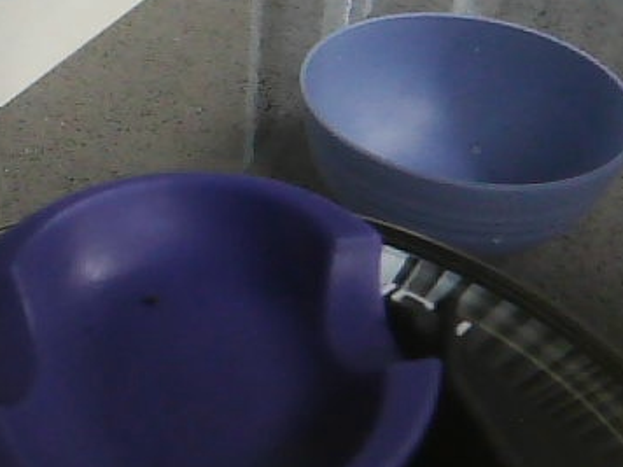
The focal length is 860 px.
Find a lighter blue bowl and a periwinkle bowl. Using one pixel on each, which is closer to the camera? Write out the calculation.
Lighter blue bowl: pixel (473, 132), depth: about 45.8 cm
Periwinkle bowl: pixel (196, 394), depth: about 11.0 cm
Comparison: 11.0 < 45.8
Closer to the camera: periwinkle bowl
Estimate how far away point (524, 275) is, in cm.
39.3
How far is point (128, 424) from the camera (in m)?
0.107
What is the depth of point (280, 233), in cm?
12.7
